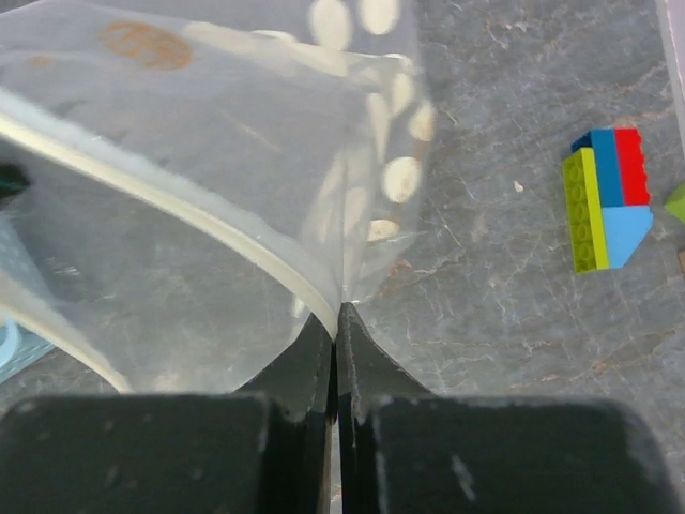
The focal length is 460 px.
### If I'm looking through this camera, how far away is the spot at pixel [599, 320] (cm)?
I'd estimate 37.0 cm.

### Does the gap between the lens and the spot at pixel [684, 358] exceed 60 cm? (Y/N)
N

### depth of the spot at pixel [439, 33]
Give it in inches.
It's about 16.0 in away.

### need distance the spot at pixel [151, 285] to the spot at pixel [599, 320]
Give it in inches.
Close to 14.1 in.

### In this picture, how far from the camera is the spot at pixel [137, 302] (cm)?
That's 36.2 cm.

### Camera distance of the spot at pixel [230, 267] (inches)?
Its depth is about 14.5 in.

